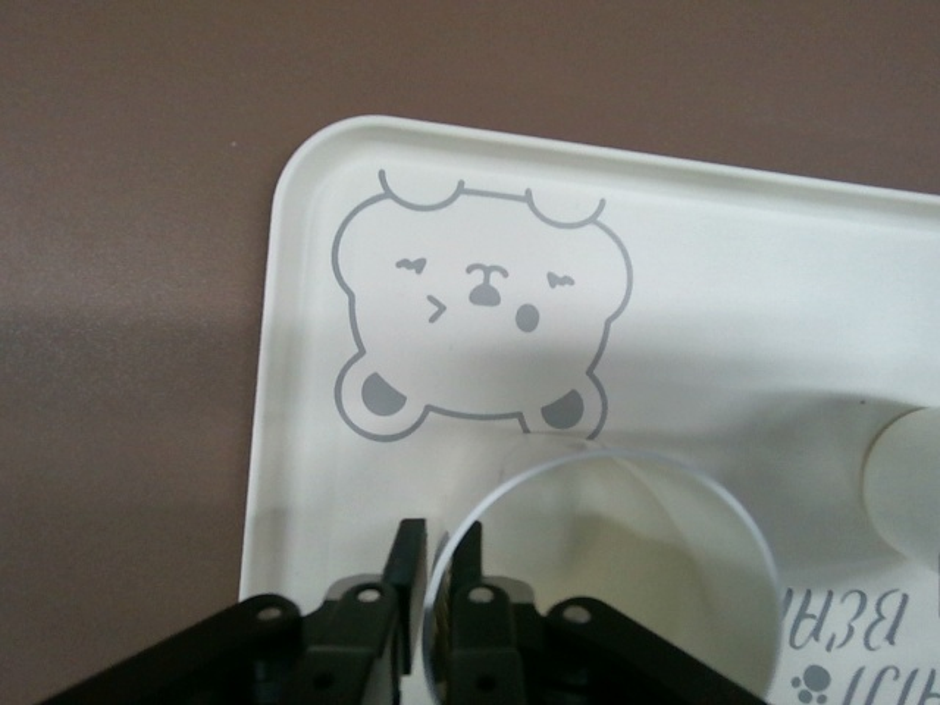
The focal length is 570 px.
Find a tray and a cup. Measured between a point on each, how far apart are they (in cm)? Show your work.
Tray: pixel (478, 287), depth: about 19.4 cm
Cup: pixel (622, 528), depth: about 19.4 cm
Gap across the image: about 9.6 cm
Depth gap = 19.4 - 19.4 = 0.0 cm
Distance = sqrt(gap across the image^2 + depth gap^2) = sqrt(9.6^2 + 0.0^2) = 9.6 cm
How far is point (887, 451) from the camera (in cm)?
20.8
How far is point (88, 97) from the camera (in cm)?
18.1
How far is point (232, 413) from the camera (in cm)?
18.8
